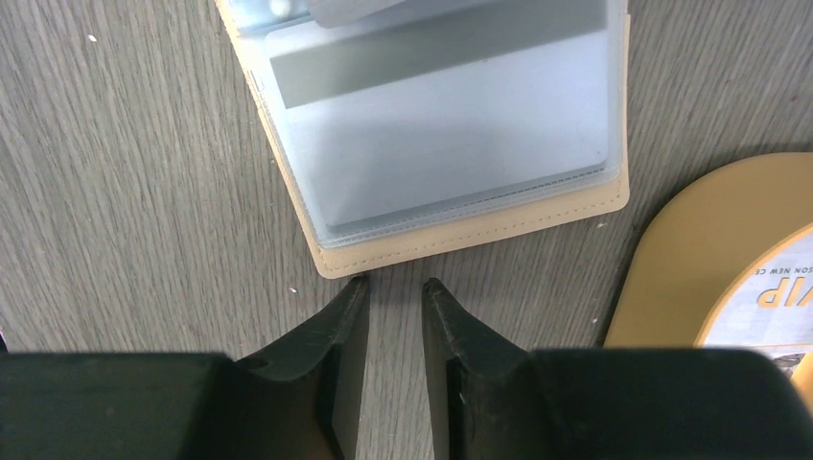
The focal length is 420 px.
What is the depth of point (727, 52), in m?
0.119
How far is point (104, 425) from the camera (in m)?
0.030
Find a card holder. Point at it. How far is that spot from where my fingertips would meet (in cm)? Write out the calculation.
Where the fingertips would meet: at (393, 285), depth ≈ 14.9 cm
Card holder: at (441, 105), depth ≈ 11.0 cm
Ahead = object depth - fingertip depth = 11.0 - 14.9 = -3.9 cm
Right of the fingertips ≈ 1.4 cm
Down from the fingertips ≈ -5.2 cm
Distance = √(ahead² + right² + down²) = √((-3.9)² + 1.4² + (-5.2)²) = 6.6 cm
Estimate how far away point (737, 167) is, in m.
0.126
